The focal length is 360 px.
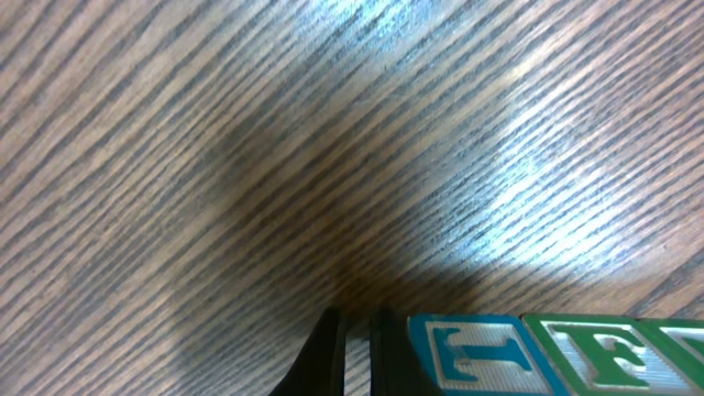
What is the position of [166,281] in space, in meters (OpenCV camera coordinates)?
(-0.051, 0.022, 0.097)

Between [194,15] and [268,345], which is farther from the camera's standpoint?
[268,345]

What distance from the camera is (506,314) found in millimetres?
95

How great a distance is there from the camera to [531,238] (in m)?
0.089

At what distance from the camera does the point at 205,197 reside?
90mm

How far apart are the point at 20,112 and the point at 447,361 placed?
117 mm

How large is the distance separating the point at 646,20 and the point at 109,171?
128mm

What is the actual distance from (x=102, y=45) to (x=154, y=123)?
20 mm

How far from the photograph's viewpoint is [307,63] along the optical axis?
80mm

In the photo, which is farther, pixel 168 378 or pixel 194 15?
pixel 168 378

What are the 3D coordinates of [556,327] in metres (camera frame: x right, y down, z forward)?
(0.051, 0.032, 0.089)

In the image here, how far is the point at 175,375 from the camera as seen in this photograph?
106 mm

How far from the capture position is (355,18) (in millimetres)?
77

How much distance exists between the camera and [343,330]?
0.287 feet

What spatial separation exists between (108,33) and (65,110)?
0.072 ft

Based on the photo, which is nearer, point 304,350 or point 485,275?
point 304,350

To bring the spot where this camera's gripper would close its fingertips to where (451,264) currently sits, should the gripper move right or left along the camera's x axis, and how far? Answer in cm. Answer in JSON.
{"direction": "right", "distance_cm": 2.6}

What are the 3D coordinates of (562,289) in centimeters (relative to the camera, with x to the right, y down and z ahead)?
(5.4, 2.4, 9.3)

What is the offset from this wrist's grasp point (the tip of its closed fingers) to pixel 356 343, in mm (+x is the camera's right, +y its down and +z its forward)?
(2, 7, 5)

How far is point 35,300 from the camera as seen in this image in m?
0.101

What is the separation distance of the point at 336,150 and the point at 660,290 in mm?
91

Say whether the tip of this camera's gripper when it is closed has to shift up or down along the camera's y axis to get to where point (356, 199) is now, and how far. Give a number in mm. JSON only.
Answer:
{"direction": "up", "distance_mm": 34}

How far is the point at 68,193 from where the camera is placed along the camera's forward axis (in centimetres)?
9.1

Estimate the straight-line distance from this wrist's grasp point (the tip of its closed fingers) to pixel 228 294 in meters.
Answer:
0.034

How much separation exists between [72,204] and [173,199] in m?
0.027
